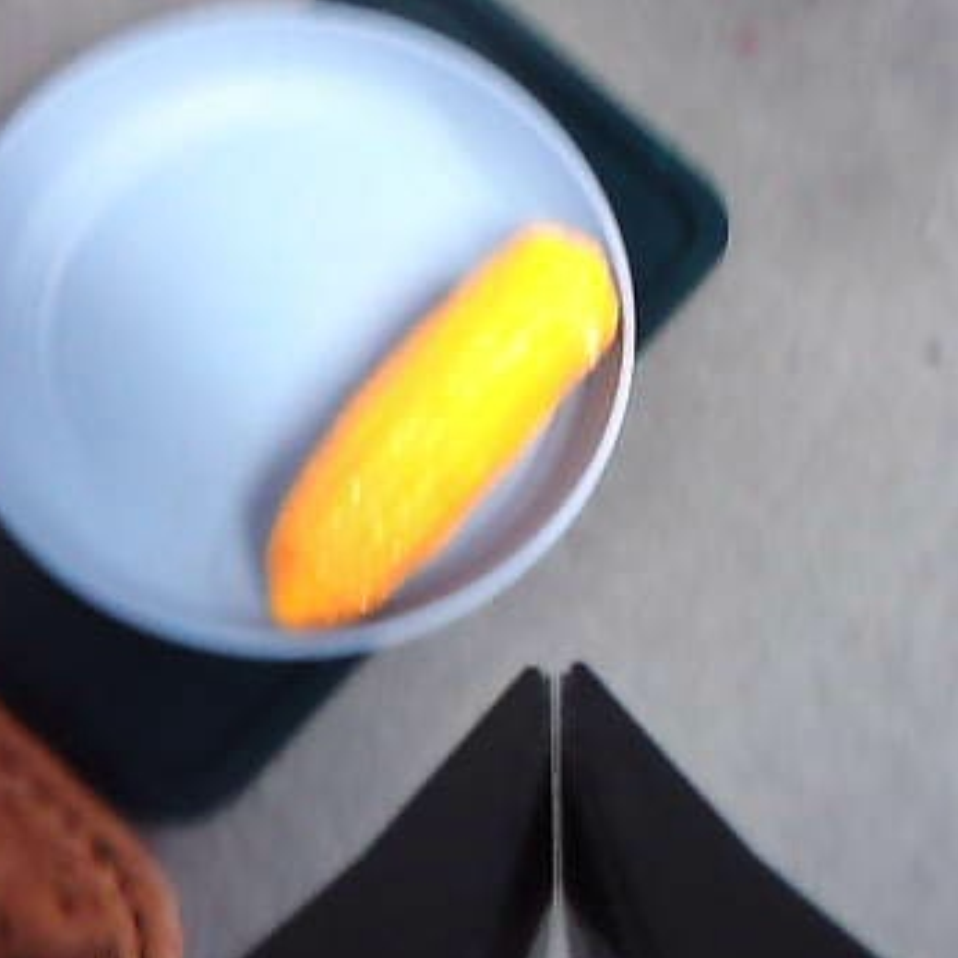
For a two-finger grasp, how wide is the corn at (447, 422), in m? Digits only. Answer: 0.048
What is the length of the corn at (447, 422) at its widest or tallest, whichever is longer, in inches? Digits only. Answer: 5.6
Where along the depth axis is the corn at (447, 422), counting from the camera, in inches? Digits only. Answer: 13.8
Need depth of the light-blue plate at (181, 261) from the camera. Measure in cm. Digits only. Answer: 40.4
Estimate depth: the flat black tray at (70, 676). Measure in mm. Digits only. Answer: 353
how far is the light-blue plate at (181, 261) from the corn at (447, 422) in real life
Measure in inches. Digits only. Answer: 4.5
